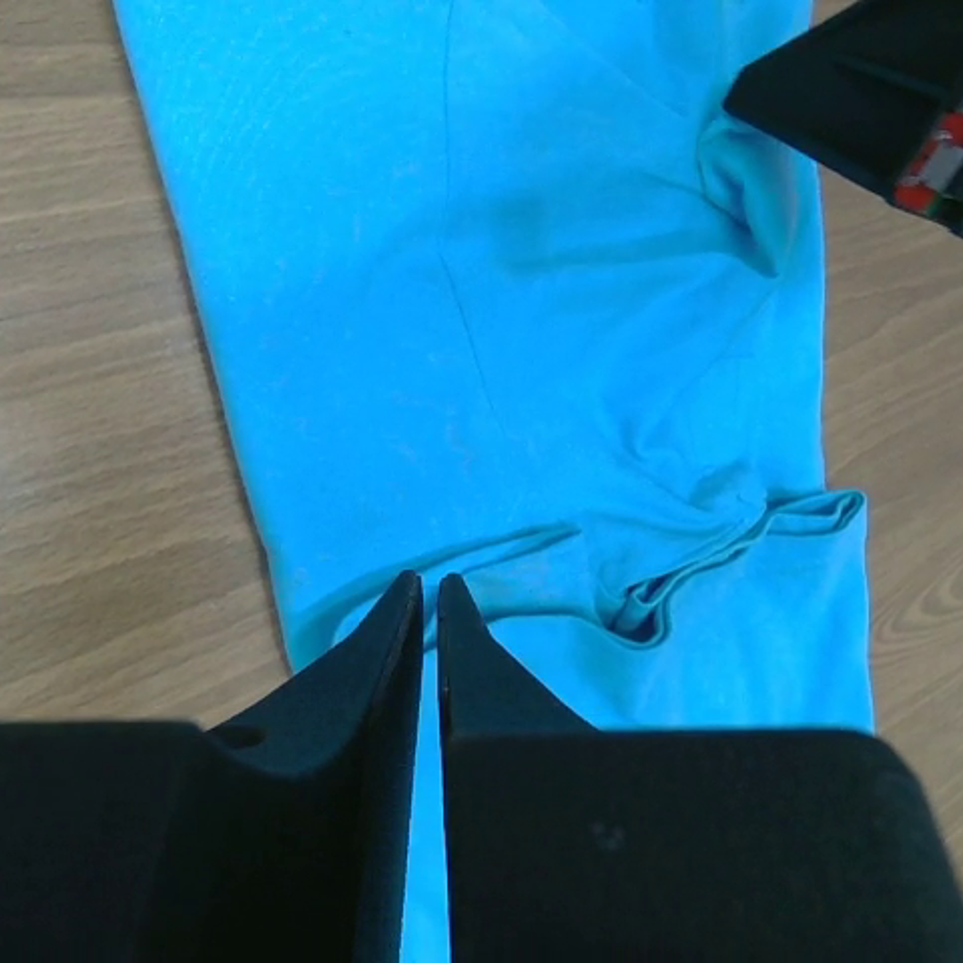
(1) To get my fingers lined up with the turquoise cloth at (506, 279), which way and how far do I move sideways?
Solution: From here, 0.8 in right.
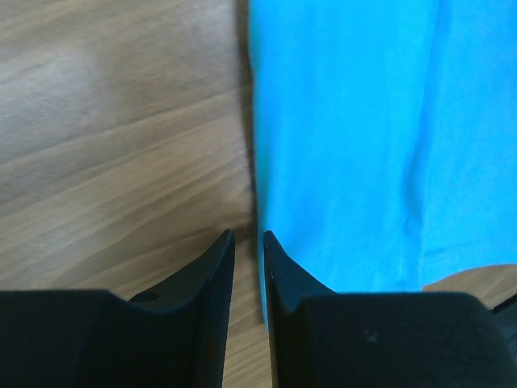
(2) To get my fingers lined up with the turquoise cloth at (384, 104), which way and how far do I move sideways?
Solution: From here, 2.7 in right.
